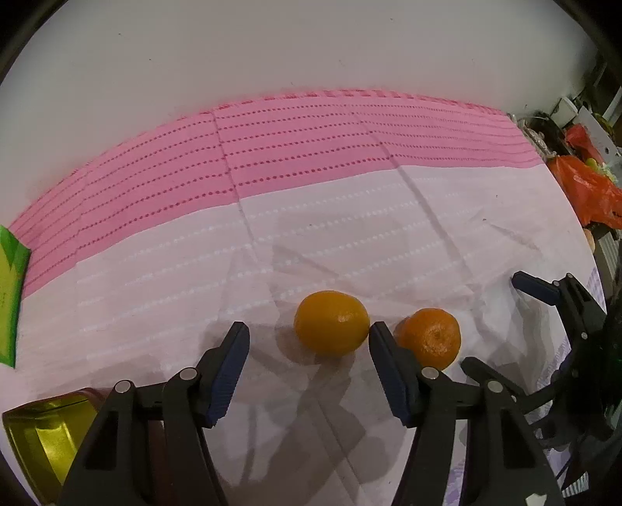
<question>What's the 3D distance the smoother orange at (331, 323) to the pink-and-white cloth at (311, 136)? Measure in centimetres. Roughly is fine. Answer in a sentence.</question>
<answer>The Euclidean distance from the smoother orange at (331, 323) to the pink-and-white cloth at (311, 136) measures 17 cm.</answer>
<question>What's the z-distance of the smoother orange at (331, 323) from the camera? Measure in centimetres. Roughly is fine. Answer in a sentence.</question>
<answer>From the lens, the smoother orange at (331, 323) is about 11 cm away.</answer>
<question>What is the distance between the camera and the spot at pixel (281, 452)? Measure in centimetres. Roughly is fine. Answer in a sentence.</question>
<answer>The depth at the spot at pixel (281, 452) is 10 cm.</answer>
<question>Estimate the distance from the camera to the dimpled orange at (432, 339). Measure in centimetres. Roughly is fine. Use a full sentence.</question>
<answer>The distance between the camera and the dimpled orange at (432, 339) comes out to 11 cm.</answer>
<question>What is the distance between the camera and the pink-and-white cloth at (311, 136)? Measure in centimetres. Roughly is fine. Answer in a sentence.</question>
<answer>From the lens, the pink-and-white cloth at (311, 136) is about 20 cm away.</answer>
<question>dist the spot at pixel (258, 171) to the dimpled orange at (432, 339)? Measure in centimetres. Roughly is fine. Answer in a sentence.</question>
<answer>Between the spot at pixel (258, 171) and the dimpled orange at (432, 339), the distance is 17 cm.</answer>
